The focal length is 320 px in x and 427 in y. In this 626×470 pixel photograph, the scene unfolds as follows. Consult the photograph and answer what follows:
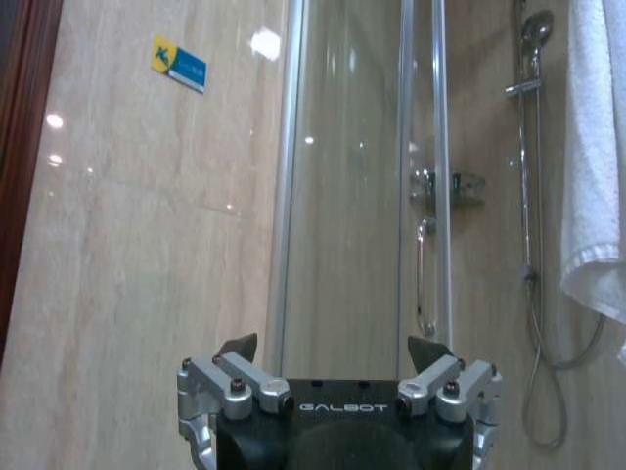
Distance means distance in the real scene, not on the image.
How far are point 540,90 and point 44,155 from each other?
1433 mm

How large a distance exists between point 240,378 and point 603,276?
0.545m

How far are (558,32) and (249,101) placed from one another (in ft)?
3.622

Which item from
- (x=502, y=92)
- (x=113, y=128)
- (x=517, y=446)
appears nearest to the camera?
(x=113, y=128)

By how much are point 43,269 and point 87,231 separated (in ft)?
0.258

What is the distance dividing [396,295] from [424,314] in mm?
57

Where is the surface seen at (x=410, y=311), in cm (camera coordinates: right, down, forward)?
(16.2, 9.4, 54.3)

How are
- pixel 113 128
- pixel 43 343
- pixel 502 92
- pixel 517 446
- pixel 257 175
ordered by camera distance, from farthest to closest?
pixel 502 92 > pixel 517 446 > pixel 257 175 > pixel 113 128 > pixel 43 343

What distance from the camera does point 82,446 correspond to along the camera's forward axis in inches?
21.84

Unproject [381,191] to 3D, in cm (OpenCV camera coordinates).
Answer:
(13.4, -7.1, 64.1)

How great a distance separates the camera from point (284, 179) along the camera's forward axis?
0.850 meters

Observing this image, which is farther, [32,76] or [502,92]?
[502,92]

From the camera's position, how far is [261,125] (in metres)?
0.844

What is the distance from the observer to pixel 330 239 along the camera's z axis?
2.462 feet

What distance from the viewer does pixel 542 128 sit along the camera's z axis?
1118 millimetres

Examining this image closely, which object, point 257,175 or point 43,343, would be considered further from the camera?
point 257,175

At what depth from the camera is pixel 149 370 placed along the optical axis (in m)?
0.628

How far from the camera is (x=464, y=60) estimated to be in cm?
139.2

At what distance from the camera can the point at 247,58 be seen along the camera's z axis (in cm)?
83.5

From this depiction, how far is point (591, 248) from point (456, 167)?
1010 millimetres

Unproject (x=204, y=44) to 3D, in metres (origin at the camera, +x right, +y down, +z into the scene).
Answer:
(-0.264, -0.348, 0.761)

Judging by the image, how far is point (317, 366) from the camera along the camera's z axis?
27.86 inches

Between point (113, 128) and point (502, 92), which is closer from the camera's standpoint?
point (113, 128)
